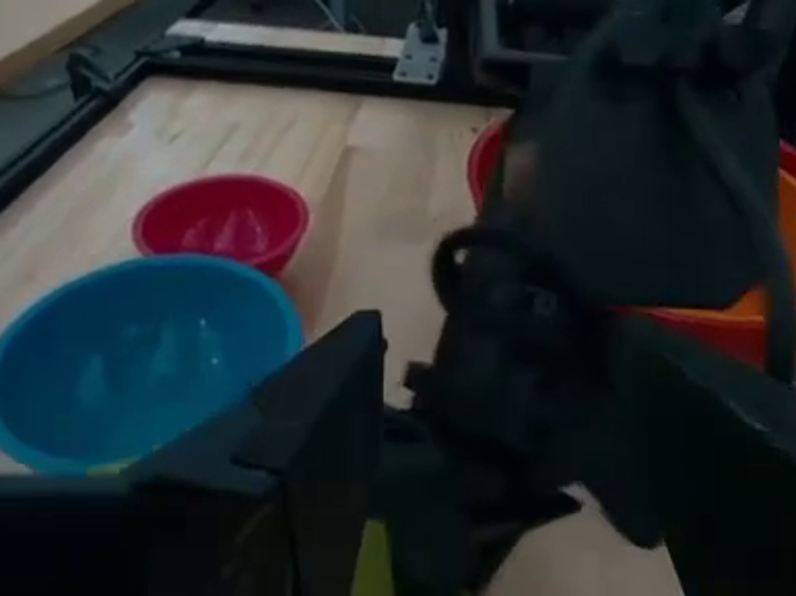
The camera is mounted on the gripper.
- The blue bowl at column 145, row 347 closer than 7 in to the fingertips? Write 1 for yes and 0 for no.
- 0
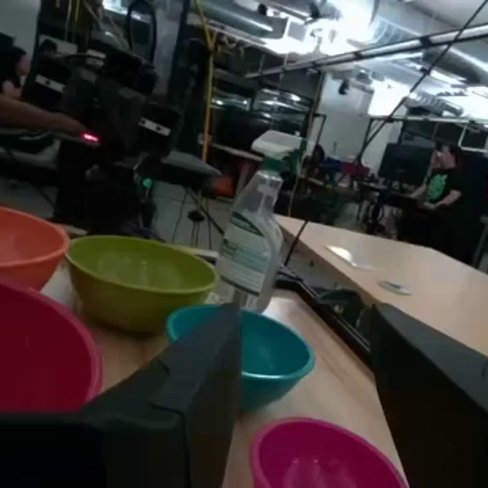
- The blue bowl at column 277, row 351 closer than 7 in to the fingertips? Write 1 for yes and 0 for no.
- 0
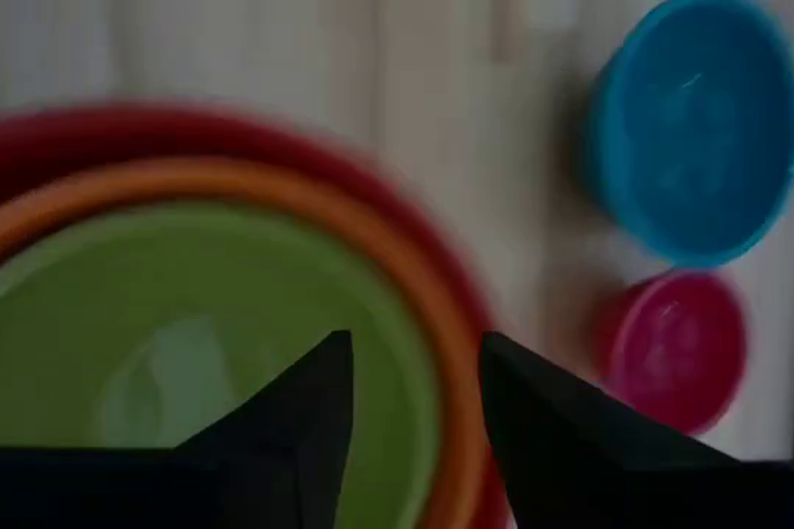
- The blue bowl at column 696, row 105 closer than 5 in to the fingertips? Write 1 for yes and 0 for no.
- 0
